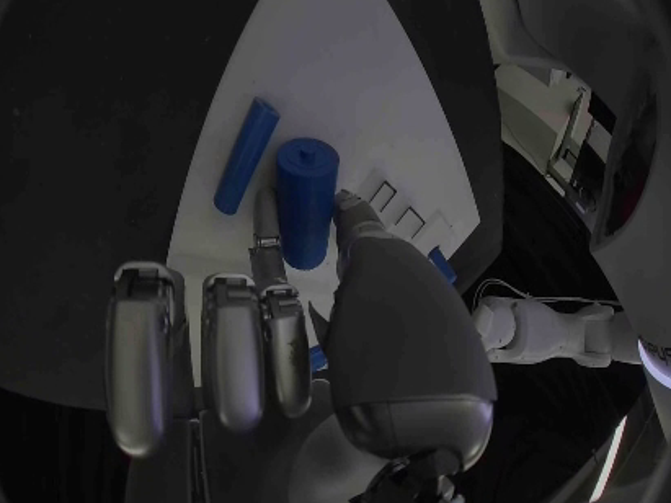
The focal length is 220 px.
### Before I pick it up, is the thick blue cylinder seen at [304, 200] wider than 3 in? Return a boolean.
False

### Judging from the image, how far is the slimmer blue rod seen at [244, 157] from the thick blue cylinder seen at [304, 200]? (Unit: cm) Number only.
3.5

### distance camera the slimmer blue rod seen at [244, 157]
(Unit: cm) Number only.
10.1

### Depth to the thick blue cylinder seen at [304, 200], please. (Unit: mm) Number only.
109

